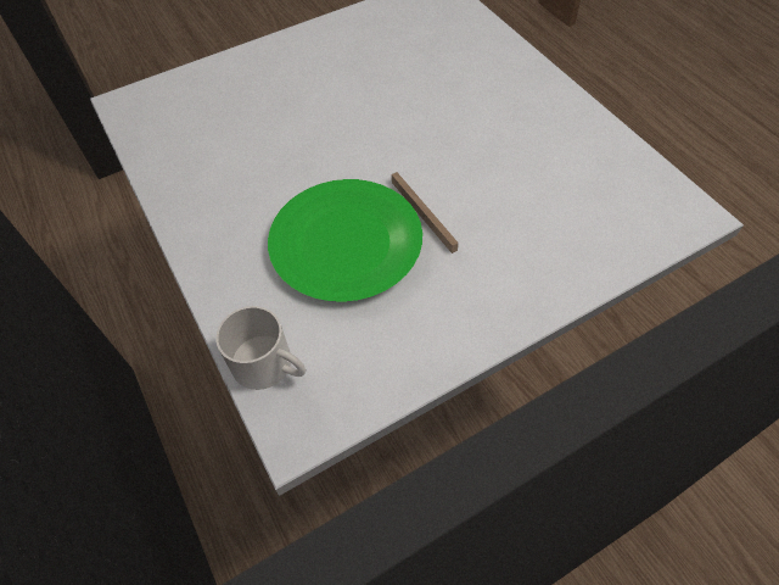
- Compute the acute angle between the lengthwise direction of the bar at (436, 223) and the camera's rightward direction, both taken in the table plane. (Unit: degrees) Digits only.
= 58
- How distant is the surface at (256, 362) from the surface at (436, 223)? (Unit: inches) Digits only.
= 14.2
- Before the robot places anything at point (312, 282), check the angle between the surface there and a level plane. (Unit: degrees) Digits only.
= 18
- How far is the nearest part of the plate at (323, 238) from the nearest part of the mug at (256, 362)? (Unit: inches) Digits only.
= 2.8
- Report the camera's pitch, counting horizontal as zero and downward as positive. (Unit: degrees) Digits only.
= 57
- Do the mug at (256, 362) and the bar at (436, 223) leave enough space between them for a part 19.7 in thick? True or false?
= False
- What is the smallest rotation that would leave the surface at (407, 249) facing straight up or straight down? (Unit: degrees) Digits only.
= 18
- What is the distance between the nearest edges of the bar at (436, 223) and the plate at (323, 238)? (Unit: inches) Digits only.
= 0.3
